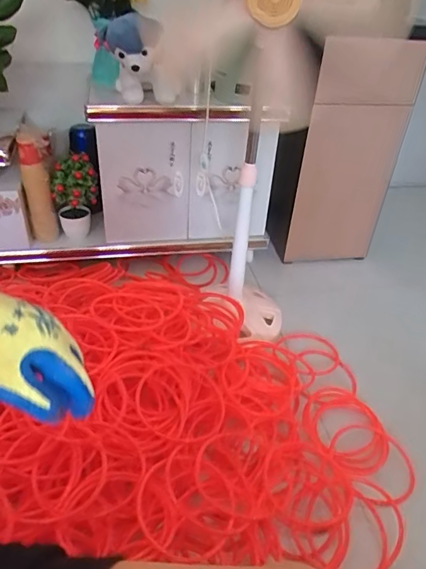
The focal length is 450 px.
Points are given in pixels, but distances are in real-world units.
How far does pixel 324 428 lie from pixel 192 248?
671 millimetres

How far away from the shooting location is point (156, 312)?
3.427 feet

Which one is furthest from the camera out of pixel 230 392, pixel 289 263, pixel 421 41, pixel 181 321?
pixel 289 263

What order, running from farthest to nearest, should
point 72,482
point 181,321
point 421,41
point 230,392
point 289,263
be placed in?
point 289,263 → point 421,41 → point 181,321 → point 230,392 → point 72,482

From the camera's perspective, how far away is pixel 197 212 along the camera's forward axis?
4.351ft

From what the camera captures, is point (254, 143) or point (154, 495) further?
point (254, 143)

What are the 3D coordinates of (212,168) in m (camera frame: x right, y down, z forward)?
(-0.001, -0.326, 1.263)

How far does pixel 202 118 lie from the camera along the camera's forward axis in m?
1.155

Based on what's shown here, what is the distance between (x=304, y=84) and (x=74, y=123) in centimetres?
73.9

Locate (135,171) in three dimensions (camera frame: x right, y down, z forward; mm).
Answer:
(-213, -311, 1235)

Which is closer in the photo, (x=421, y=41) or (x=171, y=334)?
(x=171, y=334)

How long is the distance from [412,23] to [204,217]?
27.80 inches

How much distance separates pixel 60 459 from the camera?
748 mm

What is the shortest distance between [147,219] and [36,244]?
0.347 metres

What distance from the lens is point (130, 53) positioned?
1.010 metres

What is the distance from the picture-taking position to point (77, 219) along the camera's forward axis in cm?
134.2

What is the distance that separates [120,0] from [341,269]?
3.342ft

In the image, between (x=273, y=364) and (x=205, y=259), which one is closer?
(x=273, y=364)

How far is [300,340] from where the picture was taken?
1208 mm

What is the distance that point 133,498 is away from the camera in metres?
0.754

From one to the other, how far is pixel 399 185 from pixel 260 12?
5.528 ft

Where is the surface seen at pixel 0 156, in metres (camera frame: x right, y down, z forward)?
(-0.541, -0.326, 1.140)

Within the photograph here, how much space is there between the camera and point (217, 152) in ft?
4.005
